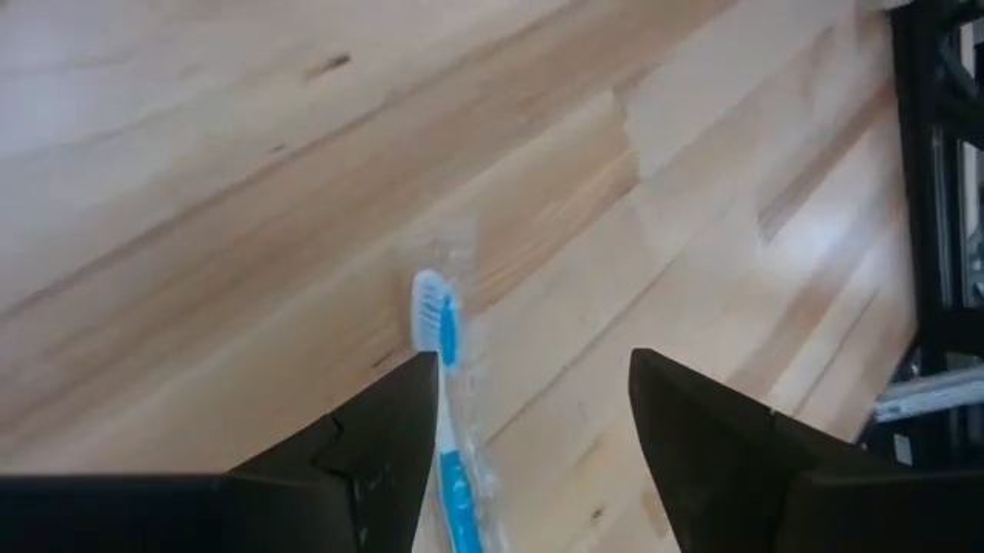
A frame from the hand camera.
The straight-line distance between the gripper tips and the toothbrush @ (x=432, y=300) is 0.06 meters.
